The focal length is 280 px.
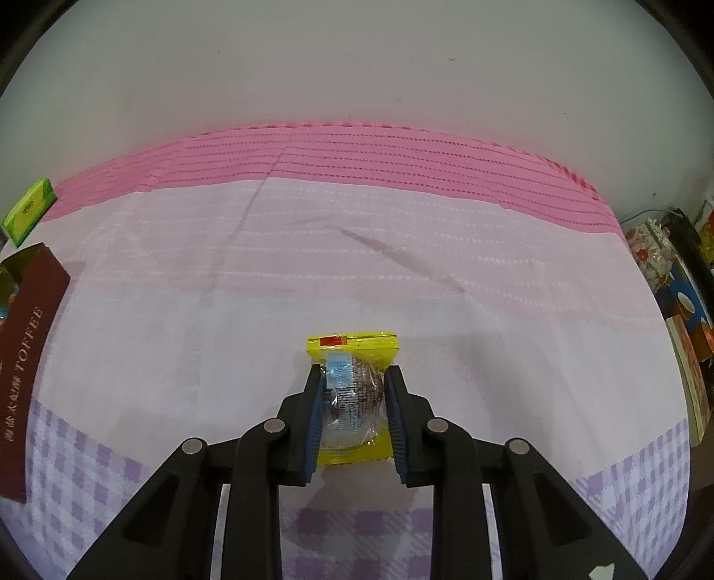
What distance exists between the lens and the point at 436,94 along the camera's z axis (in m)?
0.26

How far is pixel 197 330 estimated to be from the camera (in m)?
0.14

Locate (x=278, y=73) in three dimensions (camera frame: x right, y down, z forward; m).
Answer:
(-0.094, -0.287, 0.244)

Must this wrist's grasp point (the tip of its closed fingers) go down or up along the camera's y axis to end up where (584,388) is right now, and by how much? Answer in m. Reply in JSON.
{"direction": "down", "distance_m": 0.020}

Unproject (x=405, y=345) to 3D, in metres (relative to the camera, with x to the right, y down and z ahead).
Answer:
(0.027, 0.022, 0.144)

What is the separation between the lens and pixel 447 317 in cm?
15.5

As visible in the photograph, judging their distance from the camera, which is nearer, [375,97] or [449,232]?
[449,232]

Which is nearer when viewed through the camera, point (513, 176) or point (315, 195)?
point (315, 195)

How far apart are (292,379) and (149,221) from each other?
0.20 meters

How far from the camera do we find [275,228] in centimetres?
18.9

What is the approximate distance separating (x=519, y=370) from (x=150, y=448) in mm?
209

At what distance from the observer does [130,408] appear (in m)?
0.11

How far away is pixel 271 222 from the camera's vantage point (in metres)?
0.19

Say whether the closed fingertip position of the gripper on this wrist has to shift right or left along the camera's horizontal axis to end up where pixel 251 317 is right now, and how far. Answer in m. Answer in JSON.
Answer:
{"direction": "left", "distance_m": 0.059}

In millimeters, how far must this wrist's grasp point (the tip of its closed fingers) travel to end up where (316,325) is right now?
38

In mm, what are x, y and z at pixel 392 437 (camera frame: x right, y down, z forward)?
(13, 46, 88)

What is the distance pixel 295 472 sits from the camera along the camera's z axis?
0.203 feet

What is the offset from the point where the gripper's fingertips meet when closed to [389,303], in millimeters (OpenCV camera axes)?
(19, -37, 29)

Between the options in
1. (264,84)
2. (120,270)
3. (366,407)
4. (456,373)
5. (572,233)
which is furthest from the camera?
(264,84)

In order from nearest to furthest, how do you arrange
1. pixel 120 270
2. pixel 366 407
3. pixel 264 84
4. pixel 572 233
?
pixel 366 407
pixel 120 270
pixel 572 233
pixel 264 84

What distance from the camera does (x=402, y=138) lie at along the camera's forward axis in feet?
0.93

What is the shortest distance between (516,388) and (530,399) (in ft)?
0.04

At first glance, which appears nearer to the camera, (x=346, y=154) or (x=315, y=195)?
(x=315, y=195)

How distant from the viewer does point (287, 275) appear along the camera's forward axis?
0.542 ft

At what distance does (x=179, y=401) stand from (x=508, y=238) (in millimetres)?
260

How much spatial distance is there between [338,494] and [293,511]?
0.02m

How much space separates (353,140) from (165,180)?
22.2 cm
